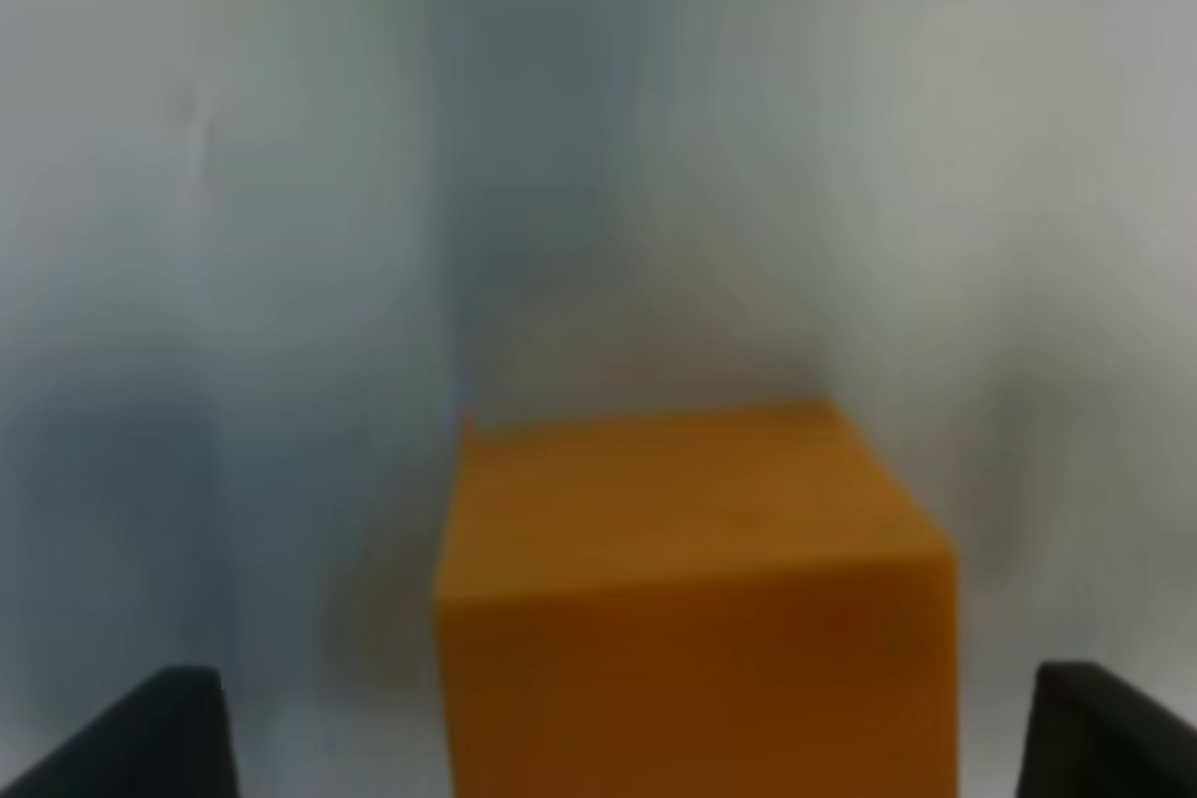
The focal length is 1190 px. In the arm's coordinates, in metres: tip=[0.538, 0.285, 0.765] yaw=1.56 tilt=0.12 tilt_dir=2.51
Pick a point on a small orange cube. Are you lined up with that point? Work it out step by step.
Small orange cube: at (692, 623)
Where the gripper would land: (644, 704)
Gap right in the picture: about 0.001 m
Gap up in the picture: about 0.023 m
Picture right, in the arm's axes = (cos(yaw), sin(yaw)) = (cos(1.56), sin(1.56)) = (0.011, 1.000)
Picture up, in the arm's axes = (-sin(yaw), cos(yaw)) = (-1.000, 0.011)
Move = gap right * picture right + gap up * picture up = 0.001 * (0.011, 1.000) + 0.023 * (-1.000, 0.011) = (-0.023, 0.001) m
New position = tip + move = (0.538, 0.285) + (-0.023, 0.001) = (0.515, 0.286) m
Length of the move = sqrt((-0.023)^2 + 0.001^2) = 0.023 m
Lined up (within 0.02 m)? 0.023 >= 0.02, so no
